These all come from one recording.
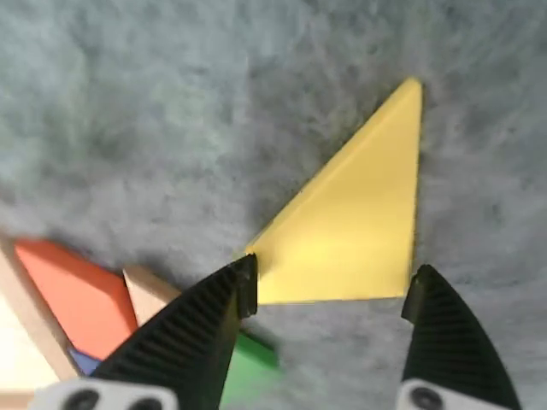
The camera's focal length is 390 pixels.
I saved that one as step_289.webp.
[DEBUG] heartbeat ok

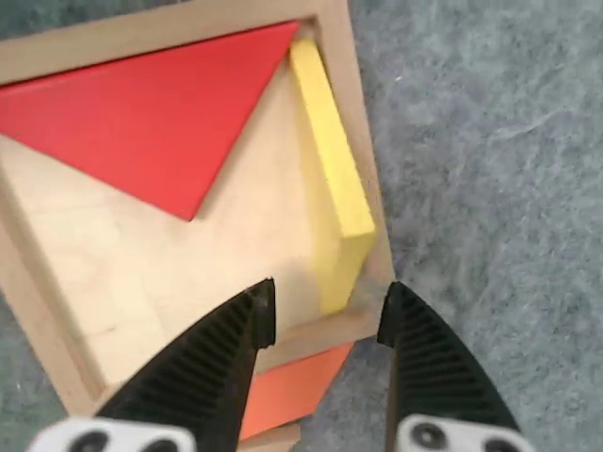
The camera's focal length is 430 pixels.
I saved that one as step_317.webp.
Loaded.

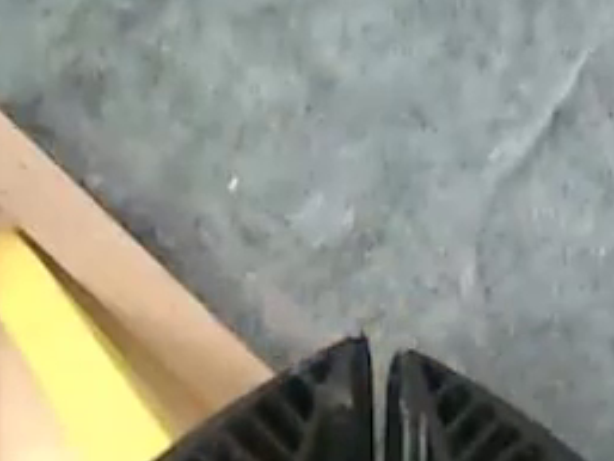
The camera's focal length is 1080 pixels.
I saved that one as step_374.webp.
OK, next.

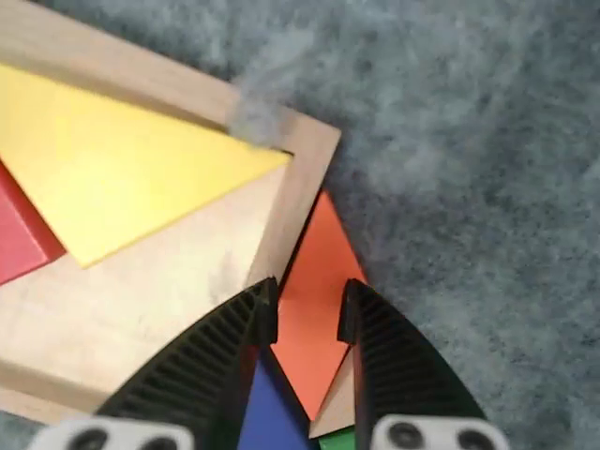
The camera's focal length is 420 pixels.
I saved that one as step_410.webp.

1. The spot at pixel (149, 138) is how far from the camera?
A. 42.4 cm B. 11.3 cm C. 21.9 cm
B. 11.3 cm
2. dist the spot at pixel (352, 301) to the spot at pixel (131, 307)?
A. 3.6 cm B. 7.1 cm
B. 7.1 cm
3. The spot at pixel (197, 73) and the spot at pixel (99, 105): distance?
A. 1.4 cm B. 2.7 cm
B. 2.7 cm
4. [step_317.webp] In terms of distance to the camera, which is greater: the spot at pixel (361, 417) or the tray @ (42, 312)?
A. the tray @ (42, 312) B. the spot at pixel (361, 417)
B. the spot at pixel (361, 417)
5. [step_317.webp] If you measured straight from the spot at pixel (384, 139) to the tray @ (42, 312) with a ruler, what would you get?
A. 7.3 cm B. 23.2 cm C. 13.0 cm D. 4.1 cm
C. 13.0 cm
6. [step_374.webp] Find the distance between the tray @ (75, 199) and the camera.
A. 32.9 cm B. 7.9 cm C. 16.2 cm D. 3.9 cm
C. 16.2 cm
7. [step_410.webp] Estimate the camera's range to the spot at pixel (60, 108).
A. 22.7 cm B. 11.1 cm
B. 11.1 cm
